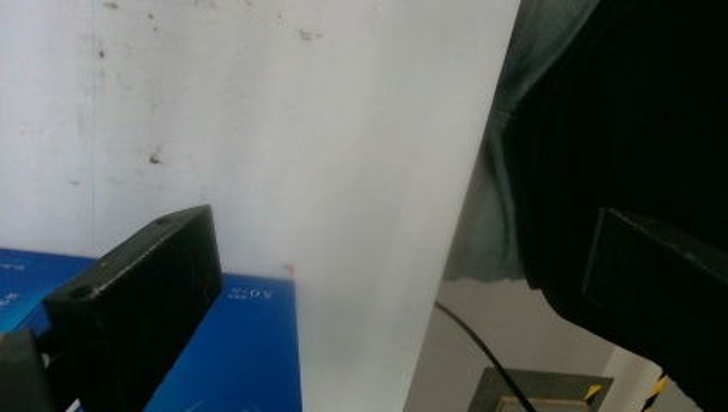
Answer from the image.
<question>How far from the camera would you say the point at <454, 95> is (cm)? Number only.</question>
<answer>30.6</answer>
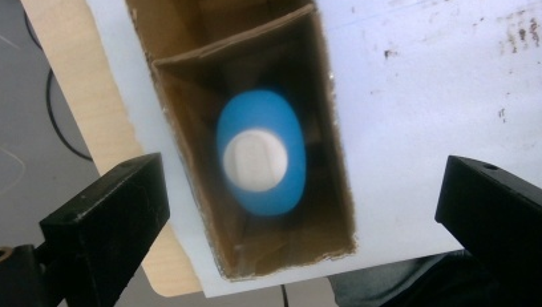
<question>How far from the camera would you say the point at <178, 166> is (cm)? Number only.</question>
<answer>36.2</answer>
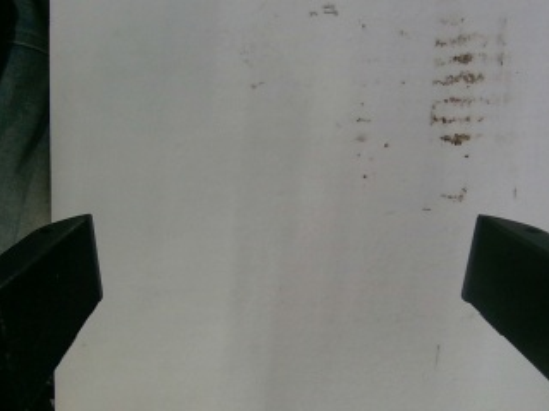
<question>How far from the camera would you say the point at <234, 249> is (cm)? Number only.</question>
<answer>22.1</answer>
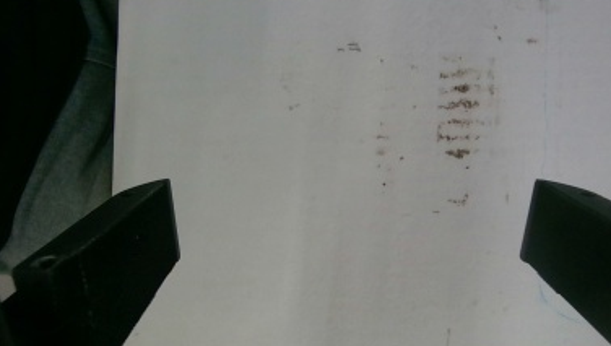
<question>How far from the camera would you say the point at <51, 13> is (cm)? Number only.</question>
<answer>32.0</answer>
